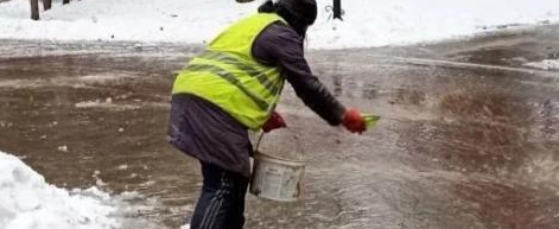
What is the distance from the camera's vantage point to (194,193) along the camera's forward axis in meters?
6.51

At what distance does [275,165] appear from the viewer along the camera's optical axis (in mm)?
4472

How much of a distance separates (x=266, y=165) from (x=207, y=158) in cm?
40

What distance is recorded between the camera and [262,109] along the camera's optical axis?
14.0 feet

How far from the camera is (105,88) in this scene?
1194cm

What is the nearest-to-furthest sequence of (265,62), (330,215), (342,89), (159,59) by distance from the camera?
1. (265,62)
2. (330,215)
3. (342,89)
4. (159,59)

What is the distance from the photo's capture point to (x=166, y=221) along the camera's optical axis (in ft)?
19.2

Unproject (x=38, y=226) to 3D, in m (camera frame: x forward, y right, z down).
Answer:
(5.31, -1.44, 0.67)

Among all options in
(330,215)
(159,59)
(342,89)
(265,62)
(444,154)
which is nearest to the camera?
(265,62)

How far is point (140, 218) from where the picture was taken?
19.3ft

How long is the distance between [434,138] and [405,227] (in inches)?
113

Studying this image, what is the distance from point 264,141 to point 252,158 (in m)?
3.72

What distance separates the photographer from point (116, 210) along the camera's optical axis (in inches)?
240

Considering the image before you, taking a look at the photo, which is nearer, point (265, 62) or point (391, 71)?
point (265, 62)

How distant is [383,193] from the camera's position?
6.42 meters

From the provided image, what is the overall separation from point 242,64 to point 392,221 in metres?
2.04

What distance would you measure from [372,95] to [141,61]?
17.7 feet

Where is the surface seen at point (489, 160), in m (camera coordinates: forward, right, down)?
(7.37, 1.80, 0.40)

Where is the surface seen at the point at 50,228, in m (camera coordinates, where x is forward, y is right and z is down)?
(5.34, -1.38, 0.68)

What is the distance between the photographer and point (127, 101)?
1085 centimetres

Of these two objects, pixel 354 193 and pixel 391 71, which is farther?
pixel 391 71

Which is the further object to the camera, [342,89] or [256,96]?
[342,89]

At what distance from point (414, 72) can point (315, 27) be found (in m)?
5.63
